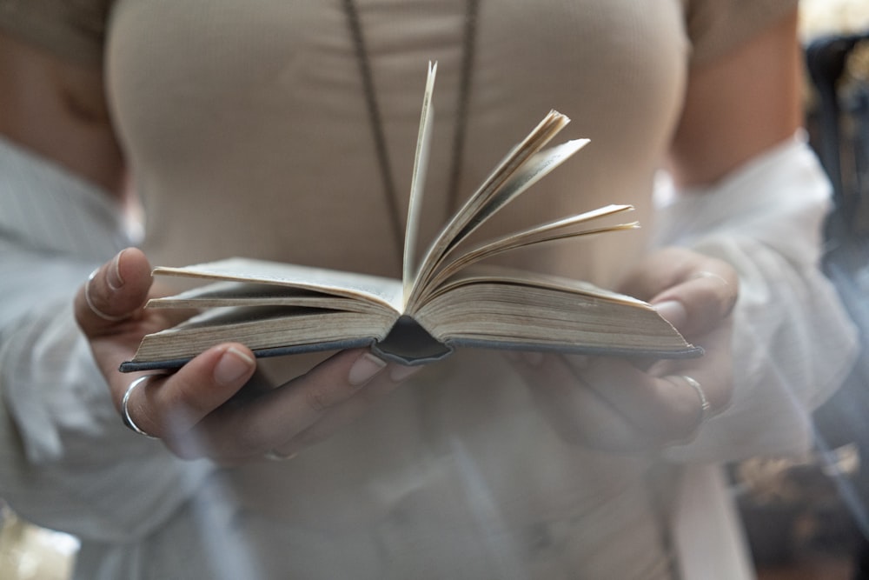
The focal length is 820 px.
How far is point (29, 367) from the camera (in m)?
0.401
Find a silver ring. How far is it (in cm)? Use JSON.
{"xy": [127, 402], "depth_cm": 32.4}
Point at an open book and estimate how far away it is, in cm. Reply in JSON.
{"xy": [425, 286], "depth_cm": 29.9}
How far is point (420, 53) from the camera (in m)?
0.390
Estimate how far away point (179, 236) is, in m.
0.431
